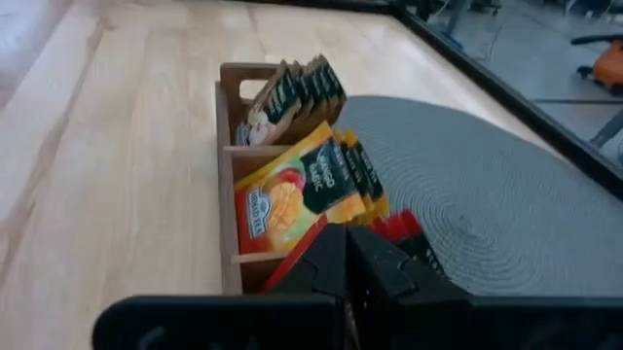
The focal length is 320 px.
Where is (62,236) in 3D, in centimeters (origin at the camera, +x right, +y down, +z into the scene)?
(-14.8, 3.6, 18.6)

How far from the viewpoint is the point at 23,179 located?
0.210 metres

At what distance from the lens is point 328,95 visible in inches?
8.19

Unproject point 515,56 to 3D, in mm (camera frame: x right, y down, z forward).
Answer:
(1871, -1114, 2924)

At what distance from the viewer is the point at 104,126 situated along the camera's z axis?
0.260 meters

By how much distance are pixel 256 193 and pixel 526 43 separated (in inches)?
158.38

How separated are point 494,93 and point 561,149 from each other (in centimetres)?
11.5

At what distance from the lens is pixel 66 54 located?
1.073 ft

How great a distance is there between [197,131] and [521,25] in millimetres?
4534

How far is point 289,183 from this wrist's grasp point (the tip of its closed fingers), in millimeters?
74

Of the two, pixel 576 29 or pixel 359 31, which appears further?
pixel 576 29

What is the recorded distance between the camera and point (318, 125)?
19.2cm

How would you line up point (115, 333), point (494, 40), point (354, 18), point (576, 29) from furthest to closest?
1. point (576, 29)
2. point (494, 40)
3. point (354, 18)
4. point (115, 333)

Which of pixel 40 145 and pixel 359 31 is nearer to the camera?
pixel 40 145

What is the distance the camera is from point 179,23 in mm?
430

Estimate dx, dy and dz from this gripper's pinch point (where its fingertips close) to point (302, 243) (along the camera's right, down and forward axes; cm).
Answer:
(-1.6, 1.1, 3.1)

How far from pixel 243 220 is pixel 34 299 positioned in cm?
11.0

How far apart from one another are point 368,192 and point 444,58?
436 mm

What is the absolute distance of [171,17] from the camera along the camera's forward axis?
440 mm

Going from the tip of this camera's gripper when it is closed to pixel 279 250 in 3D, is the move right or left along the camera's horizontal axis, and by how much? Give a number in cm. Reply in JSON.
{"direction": "left", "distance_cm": 2.8}

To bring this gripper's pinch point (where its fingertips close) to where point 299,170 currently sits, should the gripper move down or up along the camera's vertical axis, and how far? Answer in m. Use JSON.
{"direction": "up", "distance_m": 0.022}

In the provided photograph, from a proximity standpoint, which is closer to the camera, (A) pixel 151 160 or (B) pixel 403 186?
(A) pixel 151 160

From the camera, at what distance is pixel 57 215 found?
19.5cm

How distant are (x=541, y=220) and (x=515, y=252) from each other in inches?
2.25

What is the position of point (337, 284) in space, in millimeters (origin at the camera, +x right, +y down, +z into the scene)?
(5, 22, 64)

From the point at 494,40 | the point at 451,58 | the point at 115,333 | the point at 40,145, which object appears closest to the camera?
the point at 115,333

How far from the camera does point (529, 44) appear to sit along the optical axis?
3.233 m
